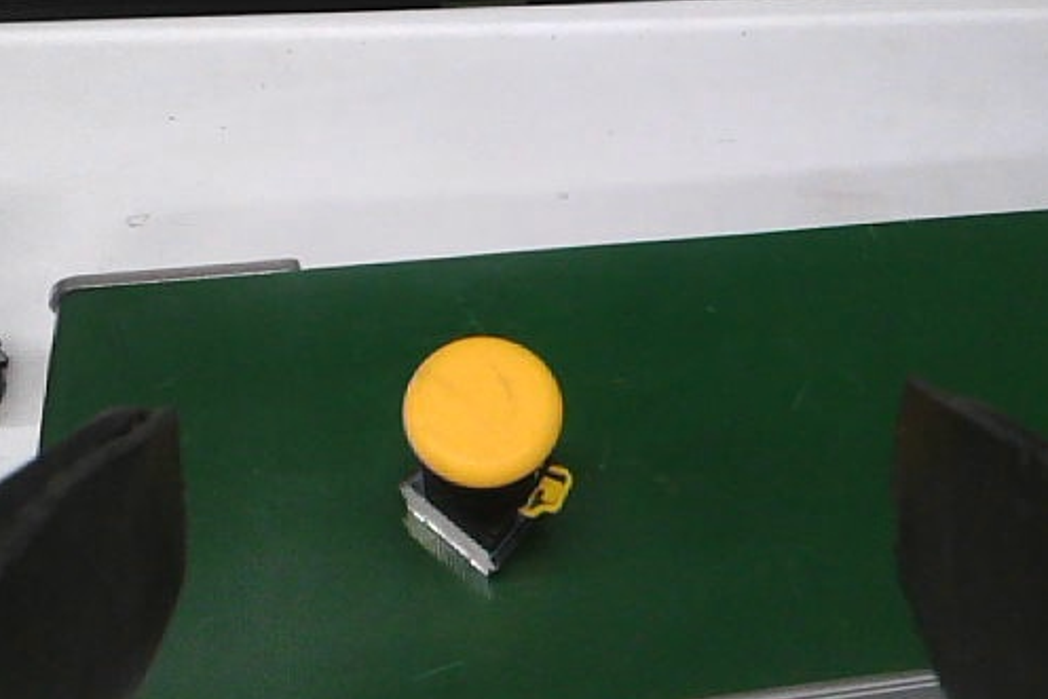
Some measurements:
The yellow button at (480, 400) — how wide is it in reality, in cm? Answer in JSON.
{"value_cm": 4.0}
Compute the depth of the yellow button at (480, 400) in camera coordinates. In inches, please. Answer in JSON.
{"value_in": 10.3}
